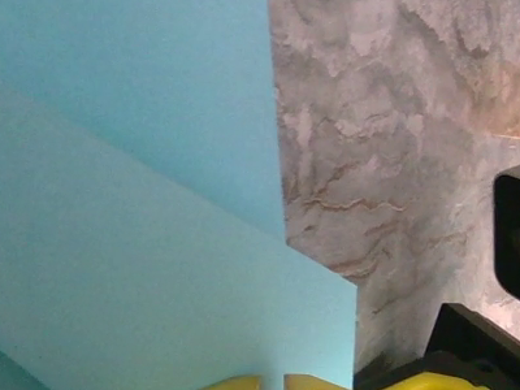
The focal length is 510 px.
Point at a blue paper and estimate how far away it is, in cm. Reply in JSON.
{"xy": [133, 295], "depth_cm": 6.7}
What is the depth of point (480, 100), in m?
0.204
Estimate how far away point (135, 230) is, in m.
0.066
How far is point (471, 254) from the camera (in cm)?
23.9
